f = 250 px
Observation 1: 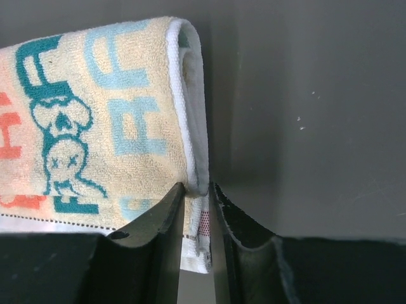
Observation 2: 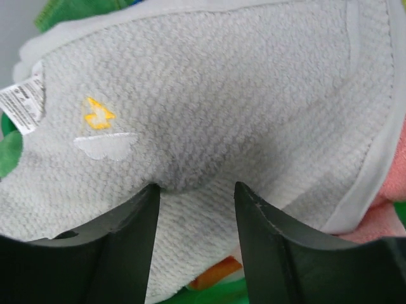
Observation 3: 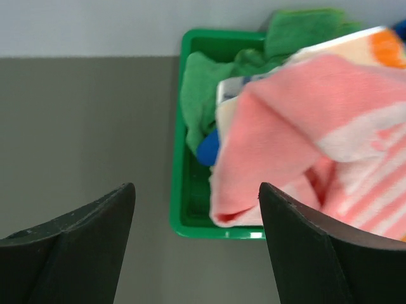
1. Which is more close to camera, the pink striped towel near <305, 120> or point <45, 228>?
point <45, 228>
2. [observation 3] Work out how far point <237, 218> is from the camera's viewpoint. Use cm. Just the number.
23.1
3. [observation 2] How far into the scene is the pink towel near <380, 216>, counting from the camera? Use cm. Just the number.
14.8
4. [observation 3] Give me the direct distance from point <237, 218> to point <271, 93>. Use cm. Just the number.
11.5
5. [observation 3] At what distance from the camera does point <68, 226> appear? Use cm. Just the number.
8.1
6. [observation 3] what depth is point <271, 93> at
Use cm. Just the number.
20.2
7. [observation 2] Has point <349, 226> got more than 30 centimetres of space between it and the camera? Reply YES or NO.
NO
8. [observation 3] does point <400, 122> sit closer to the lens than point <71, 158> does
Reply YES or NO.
YES
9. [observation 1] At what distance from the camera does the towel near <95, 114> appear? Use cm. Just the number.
15.5
